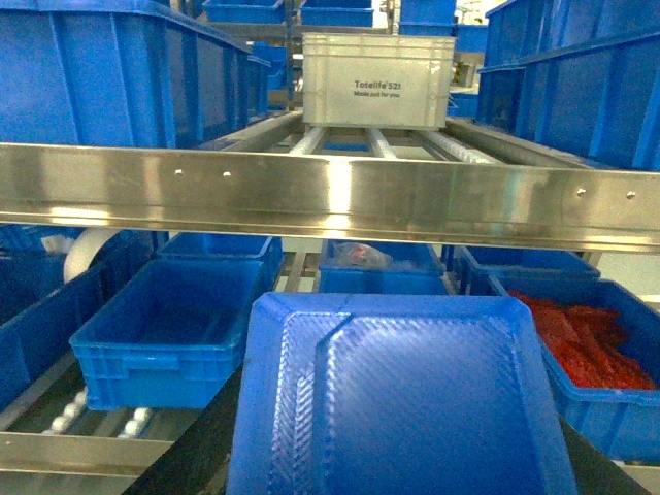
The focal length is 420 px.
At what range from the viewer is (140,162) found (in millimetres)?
479

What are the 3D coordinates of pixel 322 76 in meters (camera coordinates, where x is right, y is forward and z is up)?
(-0.045, 1.055, 0.460)

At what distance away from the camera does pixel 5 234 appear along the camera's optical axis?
117.4 centimetres

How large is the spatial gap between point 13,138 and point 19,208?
0.083m

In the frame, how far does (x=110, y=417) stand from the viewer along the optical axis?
34.10 inches

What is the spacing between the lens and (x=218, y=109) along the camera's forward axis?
695 mm

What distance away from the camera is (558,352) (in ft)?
3.110

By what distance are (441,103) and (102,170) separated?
85.1cm

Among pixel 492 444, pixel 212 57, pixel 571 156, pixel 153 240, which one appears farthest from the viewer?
pixel 153 240

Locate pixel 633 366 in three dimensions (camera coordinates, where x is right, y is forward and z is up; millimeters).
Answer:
(663, 939, -246)

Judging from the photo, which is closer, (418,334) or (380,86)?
(418,334)

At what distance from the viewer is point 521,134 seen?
85.4 cm

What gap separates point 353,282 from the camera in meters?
1.146

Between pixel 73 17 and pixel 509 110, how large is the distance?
3.112 ft

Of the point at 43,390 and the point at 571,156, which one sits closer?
the point at 571,156

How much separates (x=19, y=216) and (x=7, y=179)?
46mm

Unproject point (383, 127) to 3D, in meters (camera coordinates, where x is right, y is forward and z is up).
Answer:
(0.114, 1.106, 0.347)

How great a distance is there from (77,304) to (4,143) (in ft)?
2.232

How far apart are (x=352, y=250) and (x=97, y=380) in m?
0.826

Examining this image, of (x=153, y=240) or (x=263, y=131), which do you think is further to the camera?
(x=153, y=240)

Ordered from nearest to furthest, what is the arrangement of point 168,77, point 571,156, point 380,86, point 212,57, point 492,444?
point 492,444
point 168,77
point 571,156
point 212,57
point 380,86

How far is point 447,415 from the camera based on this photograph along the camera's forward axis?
0.063 meters

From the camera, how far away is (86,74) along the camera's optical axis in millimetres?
454
